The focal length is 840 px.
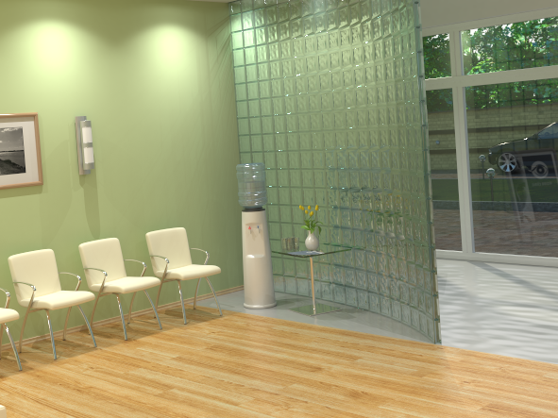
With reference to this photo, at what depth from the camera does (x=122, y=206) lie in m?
8.57

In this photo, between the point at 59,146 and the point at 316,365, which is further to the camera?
the point at 59,146

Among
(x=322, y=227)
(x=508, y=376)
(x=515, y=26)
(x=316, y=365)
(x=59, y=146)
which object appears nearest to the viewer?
(x=508, y=376)

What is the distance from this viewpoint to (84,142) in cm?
806

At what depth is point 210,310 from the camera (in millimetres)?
8820

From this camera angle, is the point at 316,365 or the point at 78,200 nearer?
the point at 316,365

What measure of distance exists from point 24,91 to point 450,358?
447 cm

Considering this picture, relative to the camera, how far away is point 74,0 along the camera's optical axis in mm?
8073

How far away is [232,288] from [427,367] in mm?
3663

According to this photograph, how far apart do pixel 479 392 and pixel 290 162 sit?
3.94 m

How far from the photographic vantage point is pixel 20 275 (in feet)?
24.5

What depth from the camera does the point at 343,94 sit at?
837 cm

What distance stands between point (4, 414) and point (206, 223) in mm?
5843

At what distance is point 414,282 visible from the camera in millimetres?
7499

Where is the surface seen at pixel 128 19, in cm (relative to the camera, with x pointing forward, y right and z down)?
(857, -157, -199)

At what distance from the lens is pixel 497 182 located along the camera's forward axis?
10579mm

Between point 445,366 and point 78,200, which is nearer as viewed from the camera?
point 445,366

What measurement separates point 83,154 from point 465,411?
441cm

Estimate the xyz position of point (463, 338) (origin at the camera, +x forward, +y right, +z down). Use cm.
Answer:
(726, 153, 107)

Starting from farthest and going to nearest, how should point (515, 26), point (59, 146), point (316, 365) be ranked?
point (515, 26), point (59, 146), point (316, 365)

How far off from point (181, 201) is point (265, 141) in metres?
1.18

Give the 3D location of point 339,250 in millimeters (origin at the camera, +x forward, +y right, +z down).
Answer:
(8384, 588, 405)

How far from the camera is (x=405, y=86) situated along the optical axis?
286 inches
